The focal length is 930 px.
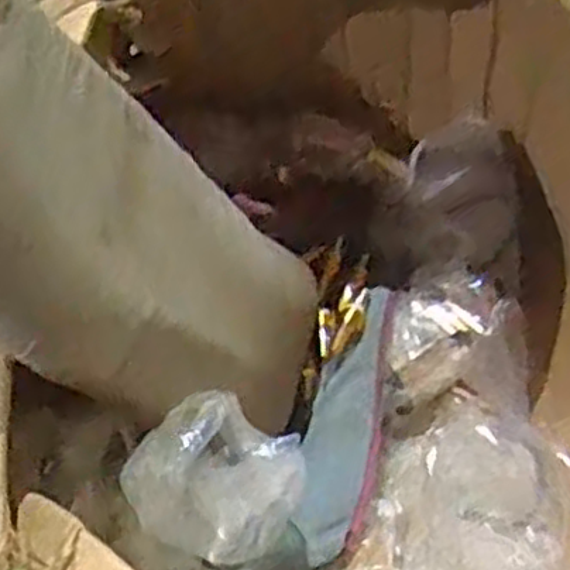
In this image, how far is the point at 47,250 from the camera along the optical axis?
683 millimetres

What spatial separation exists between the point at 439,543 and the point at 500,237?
0.474 metres

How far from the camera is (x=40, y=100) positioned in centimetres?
71.3

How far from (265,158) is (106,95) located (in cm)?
38.7

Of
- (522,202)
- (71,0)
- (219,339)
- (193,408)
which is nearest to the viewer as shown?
(193,408)

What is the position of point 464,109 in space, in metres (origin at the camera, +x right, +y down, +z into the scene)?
(0.210, -0.202, 1.115)

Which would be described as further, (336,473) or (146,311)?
(336,473)

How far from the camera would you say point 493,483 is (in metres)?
0.912

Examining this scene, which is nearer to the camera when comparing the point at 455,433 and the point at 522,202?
the point at 455,433

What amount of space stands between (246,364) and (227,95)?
42.3 cm

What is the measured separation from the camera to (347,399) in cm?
99.2

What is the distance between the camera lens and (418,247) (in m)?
1.057

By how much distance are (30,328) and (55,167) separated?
12.2 cm

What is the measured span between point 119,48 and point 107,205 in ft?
1.029

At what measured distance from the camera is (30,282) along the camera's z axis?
67.1 cm

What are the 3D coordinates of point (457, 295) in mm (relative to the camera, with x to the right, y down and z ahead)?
(191, 13, 1031)

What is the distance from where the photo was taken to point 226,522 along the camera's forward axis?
2.484 feet

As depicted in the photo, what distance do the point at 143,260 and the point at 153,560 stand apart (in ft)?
0.905

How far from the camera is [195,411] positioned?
2.411 ft

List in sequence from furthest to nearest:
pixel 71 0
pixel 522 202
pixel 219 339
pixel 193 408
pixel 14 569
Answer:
pixel 522 202 → pixel 71 0 → pixel 219 339 → pixel 193 408 → pixel 14 569

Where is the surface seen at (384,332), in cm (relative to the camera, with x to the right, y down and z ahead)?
(10.8, 5.3, 101.0)

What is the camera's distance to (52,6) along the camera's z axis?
963mm

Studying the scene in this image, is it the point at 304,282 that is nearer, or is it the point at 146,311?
the point at 146,311
